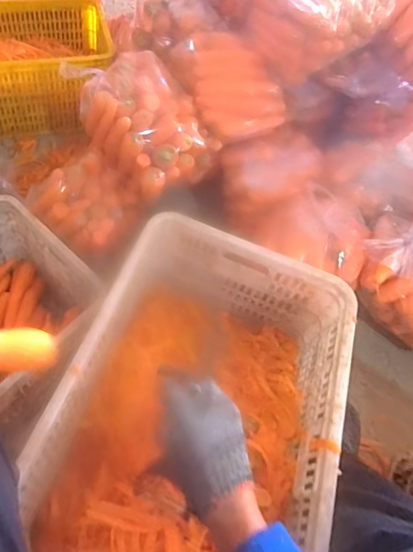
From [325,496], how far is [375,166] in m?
0.696

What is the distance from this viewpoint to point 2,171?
1043mm

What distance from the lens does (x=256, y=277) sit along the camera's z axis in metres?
0.904

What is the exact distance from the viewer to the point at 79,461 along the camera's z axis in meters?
0.824

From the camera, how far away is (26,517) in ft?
2.652

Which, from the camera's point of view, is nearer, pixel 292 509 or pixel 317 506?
pixel 317 506

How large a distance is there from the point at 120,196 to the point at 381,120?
728mm

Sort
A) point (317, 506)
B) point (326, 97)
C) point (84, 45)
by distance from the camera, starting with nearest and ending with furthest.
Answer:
1. point (317, 506)
2. point (326, 97)
3. point (84, 45)

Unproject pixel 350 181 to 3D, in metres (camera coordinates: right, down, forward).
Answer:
(0.342, -0.235, 1.034)

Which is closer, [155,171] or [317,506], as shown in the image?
[317,506]

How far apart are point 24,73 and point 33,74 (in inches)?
1.07

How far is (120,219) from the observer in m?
0.942

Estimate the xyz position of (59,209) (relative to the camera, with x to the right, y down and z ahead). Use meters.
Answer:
(-0.350, -0.161, 0.955)

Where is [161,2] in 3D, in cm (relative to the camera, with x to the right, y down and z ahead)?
(-11.7, -73.5, 101.1)

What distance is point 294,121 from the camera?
120.7 cm

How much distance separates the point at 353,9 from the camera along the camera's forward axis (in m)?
0.837

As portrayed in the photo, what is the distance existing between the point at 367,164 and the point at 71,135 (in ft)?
2.818

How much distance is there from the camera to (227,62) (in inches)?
37.17

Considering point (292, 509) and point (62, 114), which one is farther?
point (62, 114)

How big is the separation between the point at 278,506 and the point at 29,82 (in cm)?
116.0

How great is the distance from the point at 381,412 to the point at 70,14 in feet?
4.766

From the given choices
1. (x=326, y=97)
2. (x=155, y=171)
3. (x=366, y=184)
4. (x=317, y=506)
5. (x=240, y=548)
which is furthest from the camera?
(x=326, y=97)

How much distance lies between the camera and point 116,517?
2.488ft
